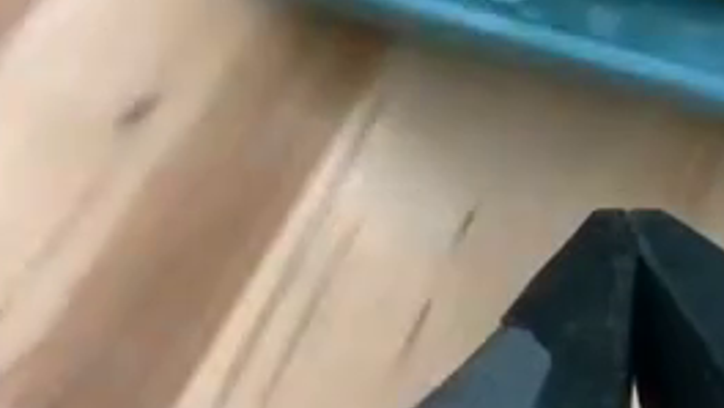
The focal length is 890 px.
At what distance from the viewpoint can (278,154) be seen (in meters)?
0.136

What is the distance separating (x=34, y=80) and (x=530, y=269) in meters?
0.076

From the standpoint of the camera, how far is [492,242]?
0.139 m

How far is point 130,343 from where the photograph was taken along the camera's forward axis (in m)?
0.133

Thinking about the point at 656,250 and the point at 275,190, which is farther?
the point at 275,190

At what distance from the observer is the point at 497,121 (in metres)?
0.140

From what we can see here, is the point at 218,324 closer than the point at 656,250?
No

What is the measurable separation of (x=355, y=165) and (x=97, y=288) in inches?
1.51

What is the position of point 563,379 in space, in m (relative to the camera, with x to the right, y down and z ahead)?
(0.015, 0.013, 0.064)

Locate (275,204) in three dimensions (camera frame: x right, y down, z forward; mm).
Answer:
(-12, 0, 136)

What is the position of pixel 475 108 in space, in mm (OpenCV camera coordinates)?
(18, -15, 140)

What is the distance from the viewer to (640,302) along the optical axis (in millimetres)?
84

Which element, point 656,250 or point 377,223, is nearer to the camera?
point 656,250

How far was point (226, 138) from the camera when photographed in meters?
0.136

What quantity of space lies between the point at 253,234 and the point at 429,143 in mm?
29

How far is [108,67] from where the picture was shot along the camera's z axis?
0.134 meters

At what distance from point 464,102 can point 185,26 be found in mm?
43

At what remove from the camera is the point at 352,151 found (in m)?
0.138

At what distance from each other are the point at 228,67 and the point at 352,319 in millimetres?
41

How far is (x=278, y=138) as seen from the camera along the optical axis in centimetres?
13.7

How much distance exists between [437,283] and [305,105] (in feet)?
0.110
